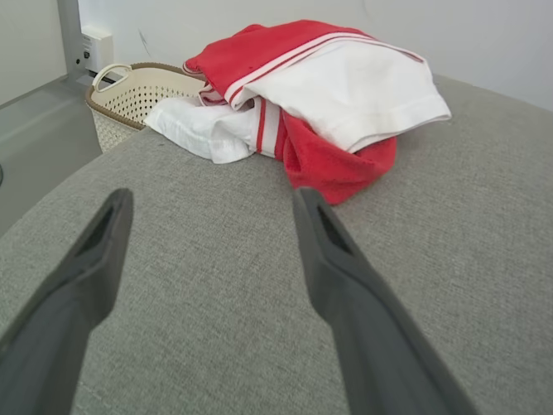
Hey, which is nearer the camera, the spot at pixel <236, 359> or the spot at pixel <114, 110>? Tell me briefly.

Should be the spot at pixel <236, 359>.

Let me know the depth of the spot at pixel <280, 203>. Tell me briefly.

Roughly 0.247 metres.

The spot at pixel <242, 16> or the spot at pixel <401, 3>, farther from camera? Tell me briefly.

The spot at pixel <242, 16>, by depth.

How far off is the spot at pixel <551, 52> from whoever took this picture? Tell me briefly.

About 0.528 metres from the camera.

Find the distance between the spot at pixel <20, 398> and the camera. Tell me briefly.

0.055 metres from the camera.

